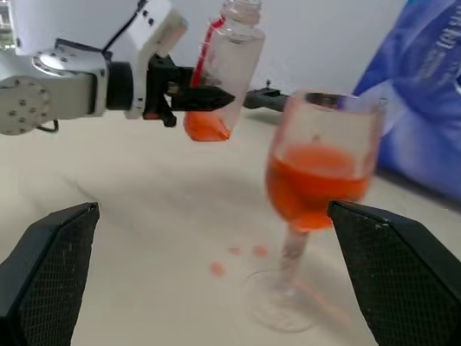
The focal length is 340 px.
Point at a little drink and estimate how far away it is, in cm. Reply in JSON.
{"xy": [207, 127], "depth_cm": 42.0}
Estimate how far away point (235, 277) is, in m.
0.327
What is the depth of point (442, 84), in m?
0.488
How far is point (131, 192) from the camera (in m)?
0.451
